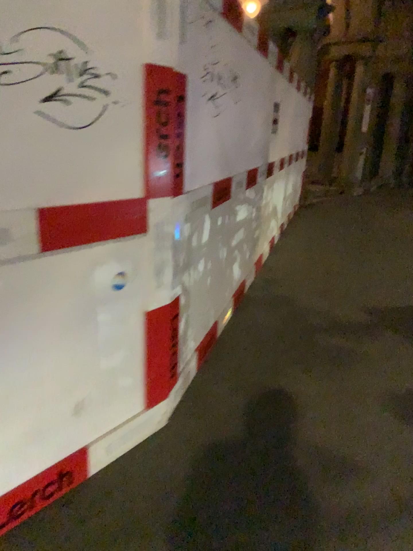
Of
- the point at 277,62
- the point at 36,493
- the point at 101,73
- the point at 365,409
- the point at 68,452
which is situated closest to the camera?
the point at 101,73

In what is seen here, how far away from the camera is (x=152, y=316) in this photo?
207 centimetres

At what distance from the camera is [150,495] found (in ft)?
6.05

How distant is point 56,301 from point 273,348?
1.88 meters

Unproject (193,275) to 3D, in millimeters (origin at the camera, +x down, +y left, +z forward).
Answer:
(33, 66, 2488)

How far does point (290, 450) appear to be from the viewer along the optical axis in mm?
2145

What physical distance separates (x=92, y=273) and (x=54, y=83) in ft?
2.23

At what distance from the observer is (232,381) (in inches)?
107

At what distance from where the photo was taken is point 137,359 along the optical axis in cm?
205

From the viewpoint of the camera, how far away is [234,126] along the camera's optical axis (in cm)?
296

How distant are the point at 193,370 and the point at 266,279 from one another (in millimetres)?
2077

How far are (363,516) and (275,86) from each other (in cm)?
391

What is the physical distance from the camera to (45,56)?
1405mm

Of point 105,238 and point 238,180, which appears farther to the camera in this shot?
point 238,180

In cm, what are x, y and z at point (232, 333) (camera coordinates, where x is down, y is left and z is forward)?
(48, -20, 338)

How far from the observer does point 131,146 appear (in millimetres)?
1758

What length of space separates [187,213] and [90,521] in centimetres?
138

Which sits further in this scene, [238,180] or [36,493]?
[238,180]

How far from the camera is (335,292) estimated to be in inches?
170

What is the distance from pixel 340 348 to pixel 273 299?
100 cm

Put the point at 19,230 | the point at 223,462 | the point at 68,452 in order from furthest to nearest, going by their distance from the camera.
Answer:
the point at 223,462, the point at 68,452, the point at 19,230

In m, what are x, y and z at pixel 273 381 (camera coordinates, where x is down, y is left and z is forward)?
(0.67, -0.41, 2.74)

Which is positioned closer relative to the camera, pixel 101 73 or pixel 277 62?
pixel 101 73
